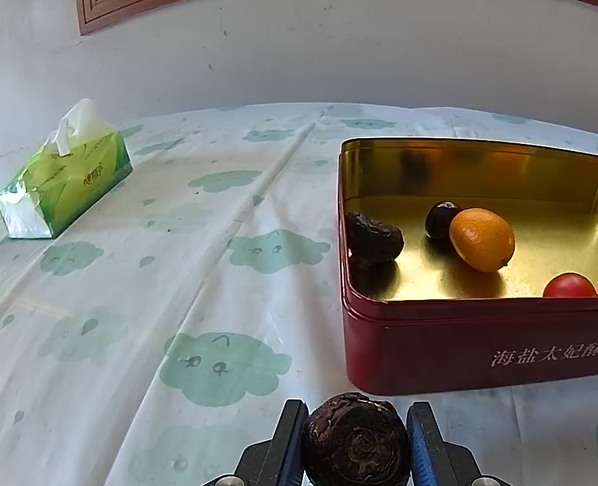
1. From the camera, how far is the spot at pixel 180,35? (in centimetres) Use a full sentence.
The range from the camera to the spot at pixel 180,35 is 67.9 centimetres.
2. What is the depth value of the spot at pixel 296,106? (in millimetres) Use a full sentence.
Measured from the camera, the spot at pixel 296,106 is 546 millimetres away.
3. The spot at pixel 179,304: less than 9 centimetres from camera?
No.
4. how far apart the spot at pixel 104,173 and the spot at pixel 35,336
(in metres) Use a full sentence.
The Euclidean distance from the spot at pixel 104,173 to the spot at pixel 35,336 measures 0.207 metres.
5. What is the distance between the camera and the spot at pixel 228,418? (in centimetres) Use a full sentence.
In this image, the depth of the spot at pixel 228,418 is roughly 15.2 centimetres.
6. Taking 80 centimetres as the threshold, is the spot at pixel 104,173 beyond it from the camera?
No.
